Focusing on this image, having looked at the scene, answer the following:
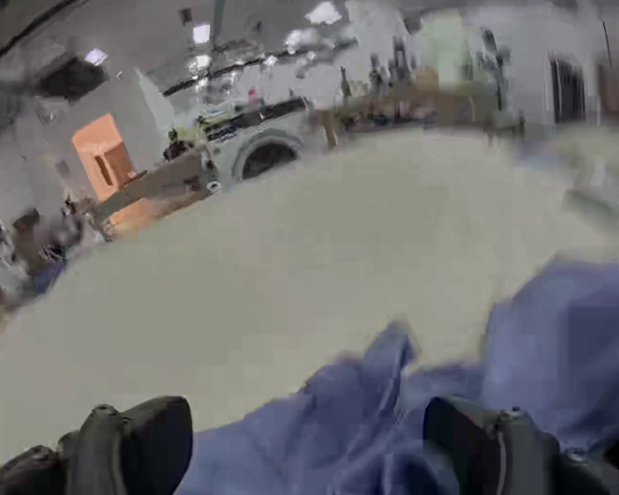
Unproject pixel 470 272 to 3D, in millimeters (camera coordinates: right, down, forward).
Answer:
(193, 26, 281)

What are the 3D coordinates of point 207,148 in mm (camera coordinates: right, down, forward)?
(-523, -524, 1271)

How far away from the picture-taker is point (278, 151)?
56.91 inches

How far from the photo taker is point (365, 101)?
1471mm

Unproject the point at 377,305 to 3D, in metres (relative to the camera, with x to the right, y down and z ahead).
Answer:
(0.074, 0.062, 0.277)

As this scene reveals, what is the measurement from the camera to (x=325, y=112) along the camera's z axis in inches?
55.86

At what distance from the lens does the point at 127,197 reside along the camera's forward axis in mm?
1264

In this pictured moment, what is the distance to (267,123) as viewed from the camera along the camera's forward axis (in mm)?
1327

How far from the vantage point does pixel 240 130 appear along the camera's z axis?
50.82 inches

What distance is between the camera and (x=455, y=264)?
0.984ft

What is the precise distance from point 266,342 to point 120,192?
4.789 ft

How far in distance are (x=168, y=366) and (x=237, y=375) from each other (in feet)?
0.319

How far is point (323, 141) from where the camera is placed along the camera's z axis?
4.964ft

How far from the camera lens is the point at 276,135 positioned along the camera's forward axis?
1.379 m

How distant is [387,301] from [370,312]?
2.5cm

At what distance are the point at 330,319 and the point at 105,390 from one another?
0.299 meters
